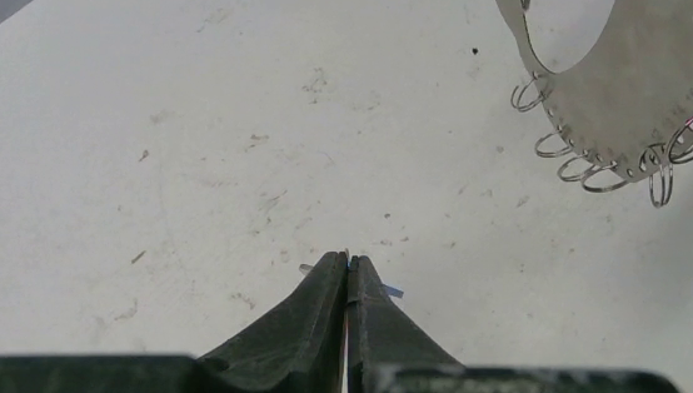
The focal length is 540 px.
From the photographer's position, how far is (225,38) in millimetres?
502

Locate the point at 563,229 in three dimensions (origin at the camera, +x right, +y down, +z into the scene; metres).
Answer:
(0.140, 0.021, 0.343)

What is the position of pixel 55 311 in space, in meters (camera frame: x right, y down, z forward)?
(-0.207, 0.082, 0.391)

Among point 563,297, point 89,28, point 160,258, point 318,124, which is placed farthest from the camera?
point 89,28

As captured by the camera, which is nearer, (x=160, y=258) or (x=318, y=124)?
(x=160, y=258)

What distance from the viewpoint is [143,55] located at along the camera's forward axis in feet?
1.682

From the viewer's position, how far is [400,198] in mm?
379

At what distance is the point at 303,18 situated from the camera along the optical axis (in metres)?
0.495

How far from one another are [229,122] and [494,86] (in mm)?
214

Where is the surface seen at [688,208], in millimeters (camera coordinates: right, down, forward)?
(218, 8, 333)

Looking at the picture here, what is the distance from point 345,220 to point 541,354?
15.3cm

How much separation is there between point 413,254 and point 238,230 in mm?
128

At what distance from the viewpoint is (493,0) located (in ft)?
1.498

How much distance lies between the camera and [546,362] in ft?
1.004

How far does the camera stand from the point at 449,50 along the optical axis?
43.9 centimetres

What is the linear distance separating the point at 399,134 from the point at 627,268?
0.592ft

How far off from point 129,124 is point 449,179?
279 millimetres

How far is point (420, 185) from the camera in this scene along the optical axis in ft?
1.251

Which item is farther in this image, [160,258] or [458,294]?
[160,258]

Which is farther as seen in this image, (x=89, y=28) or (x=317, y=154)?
(x=89, y=28)

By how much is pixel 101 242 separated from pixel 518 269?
302 mm

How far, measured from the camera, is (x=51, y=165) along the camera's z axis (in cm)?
46.4

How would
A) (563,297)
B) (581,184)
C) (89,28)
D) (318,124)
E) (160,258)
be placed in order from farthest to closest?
(89,28), (318,124), (160,258), (581,184), (563,297)
